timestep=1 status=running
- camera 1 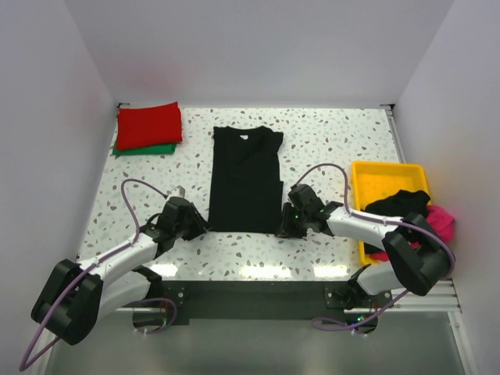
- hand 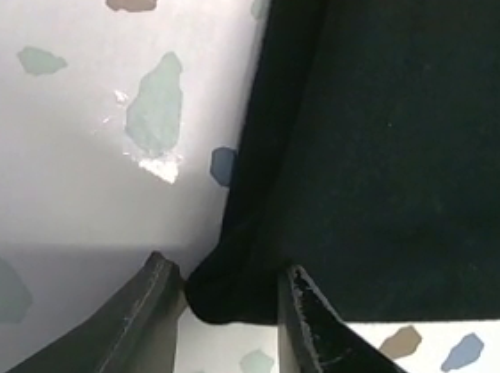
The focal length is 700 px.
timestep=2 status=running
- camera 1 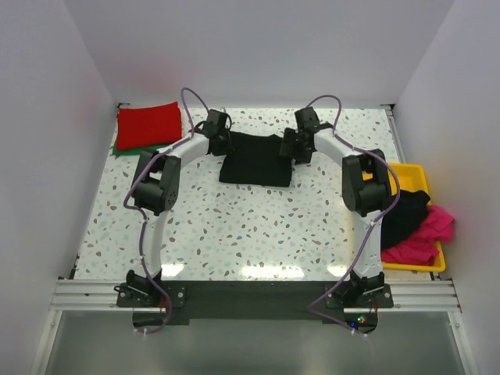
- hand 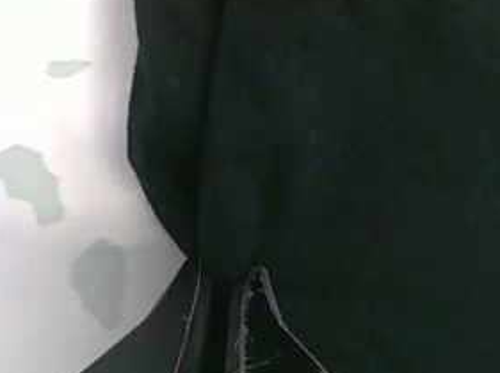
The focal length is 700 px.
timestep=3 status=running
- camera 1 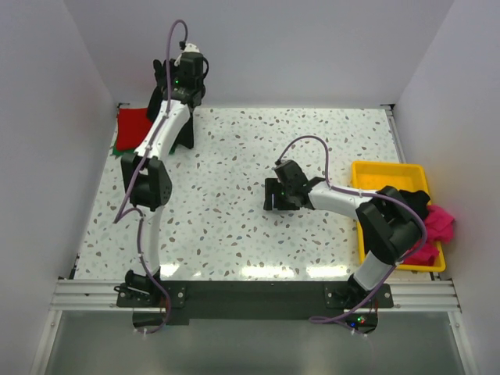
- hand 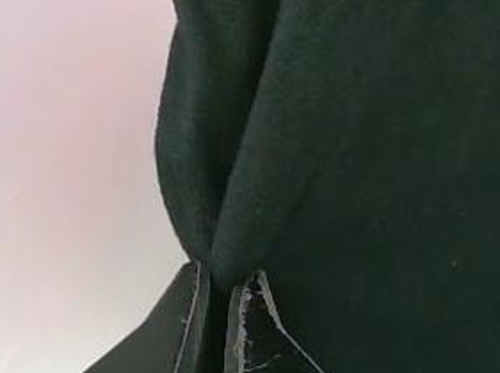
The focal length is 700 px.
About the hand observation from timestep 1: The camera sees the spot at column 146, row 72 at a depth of 136 mm.
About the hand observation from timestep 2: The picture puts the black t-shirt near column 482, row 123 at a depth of 154 mm.
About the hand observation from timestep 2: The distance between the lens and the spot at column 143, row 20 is 135 mm.
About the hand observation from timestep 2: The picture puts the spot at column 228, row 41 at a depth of 137 mm.
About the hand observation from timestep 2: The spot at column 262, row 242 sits 148 mm from the camera.
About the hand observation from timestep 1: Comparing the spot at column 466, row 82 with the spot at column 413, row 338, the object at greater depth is the spot at column 413, row 338.
